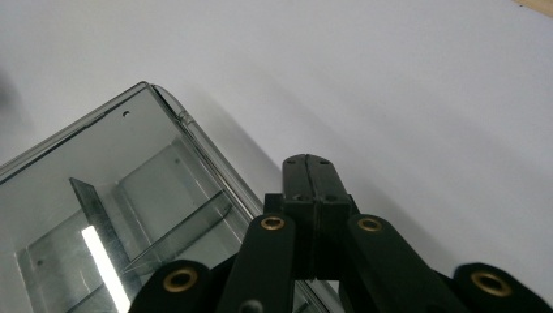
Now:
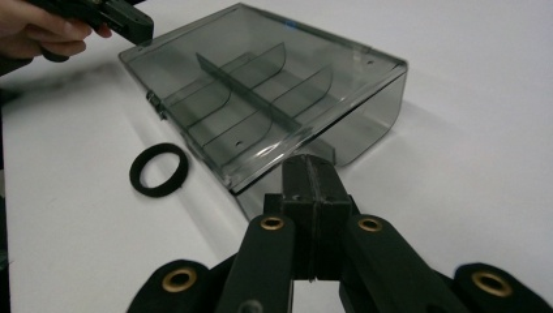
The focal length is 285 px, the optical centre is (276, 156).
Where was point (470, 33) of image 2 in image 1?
[529, 193]
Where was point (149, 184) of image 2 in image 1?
out of view
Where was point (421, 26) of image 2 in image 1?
[443, 151]
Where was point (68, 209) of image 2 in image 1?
out of view
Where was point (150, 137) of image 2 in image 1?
out of view
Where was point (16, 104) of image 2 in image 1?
out of view
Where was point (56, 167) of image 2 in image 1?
out of view
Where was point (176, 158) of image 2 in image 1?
out of view
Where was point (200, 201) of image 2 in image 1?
out of view
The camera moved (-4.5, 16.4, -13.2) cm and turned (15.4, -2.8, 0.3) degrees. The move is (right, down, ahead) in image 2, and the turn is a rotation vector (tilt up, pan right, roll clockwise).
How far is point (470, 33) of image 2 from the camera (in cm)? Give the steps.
Match in image 1: (529, 193)
Lens distortion: small
Corrected for the turn = (529, 193) rotated by (-15.4, 2.8, -0.3) degrees = (577, 278)
Parallax in y = 278 - 33 = 245 px
Pixels from centre = 278 - 156 = 122 px
Depth = (focal length × move down - pixels from centre × move ahead) / parallax = (285 × 16.4 - 122 × (-13.2)) / 245 = (4674 - (-1610.4)) / 245 = 6284.4 / 245 = 25.7 cm
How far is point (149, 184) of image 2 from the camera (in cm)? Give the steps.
Match in image 1: out of view, so can't triangulate
Depth by eye ≈ 20.0 cm
